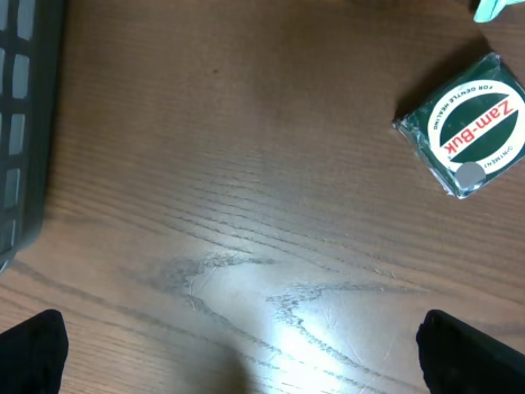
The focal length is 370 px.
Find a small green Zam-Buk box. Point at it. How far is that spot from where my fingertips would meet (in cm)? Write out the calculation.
Where the fingertips would meet: pixel (235, 333), depth: about 9.5 cm
Small green Zam-Buk box: pixel (479, 125), depth: about 21.4 cm
Ahead = object depth - fingertip depth = 21.4 - 9.5 = 11.9 cm
Right of the fingertips: about 14.3 cm
Down from the fingertips: about -8.0 cm
Straight-line distance = sqrt(ahead^2 + right^2 + down^2) = sqrt(11.9^2 + 14.3^2 + (-8.0)^2) = 20.3 cm
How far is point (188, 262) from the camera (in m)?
0.29
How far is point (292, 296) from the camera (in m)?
0.28
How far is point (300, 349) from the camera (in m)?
0.28
